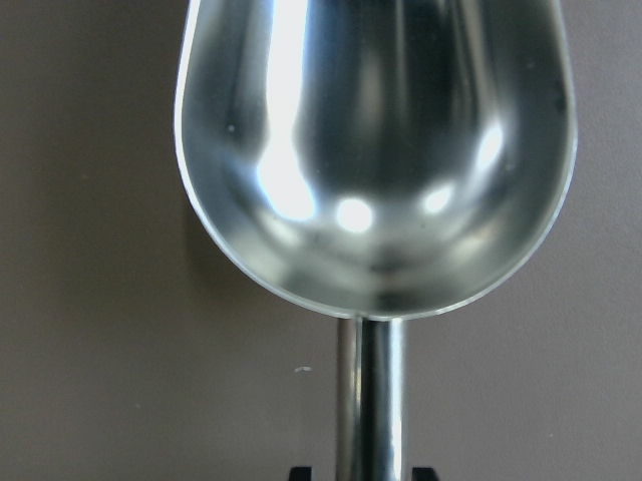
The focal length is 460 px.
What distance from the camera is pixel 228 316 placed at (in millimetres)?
162

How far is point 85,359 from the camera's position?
16.1 cm

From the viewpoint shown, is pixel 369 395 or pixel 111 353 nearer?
pixel 369 395

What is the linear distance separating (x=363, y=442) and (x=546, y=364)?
0.09m

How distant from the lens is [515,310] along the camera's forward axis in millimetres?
167

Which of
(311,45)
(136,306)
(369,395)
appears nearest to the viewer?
(369,395)

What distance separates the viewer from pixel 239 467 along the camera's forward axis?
17.1cm

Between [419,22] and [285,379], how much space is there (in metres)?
0.13

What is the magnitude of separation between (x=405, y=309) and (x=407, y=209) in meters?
0.03

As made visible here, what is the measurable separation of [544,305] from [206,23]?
0.14 meters

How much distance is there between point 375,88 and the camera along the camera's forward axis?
13.9 centimetres

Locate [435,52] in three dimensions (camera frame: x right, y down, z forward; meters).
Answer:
(0.034, -0.056, 0.138)

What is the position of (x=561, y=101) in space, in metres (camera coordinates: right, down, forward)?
(0.072, -0.042, 0.140)

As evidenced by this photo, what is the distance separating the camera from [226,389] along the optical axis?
0.17 m

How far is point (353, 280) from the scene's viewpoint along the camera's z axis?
0.414ft

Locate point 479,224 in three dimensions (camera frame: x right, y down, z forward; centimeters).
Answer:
(4.6, -0.4, 13.5)

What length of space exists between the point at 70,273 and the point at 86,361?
0.03 m

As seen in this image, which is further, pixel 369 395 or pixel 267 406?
pixel 267 406

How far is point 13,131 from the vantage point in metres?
0.15

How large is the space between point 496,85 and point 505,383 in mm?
106

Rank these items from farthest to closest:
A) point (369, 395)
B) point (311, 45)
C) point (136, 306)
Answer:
point (136, 306) > point (311, 45) > point (369, 395)

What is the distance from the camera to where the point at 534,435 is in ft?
0.57

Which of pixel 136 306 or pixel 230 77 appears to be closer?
pixel 230 77
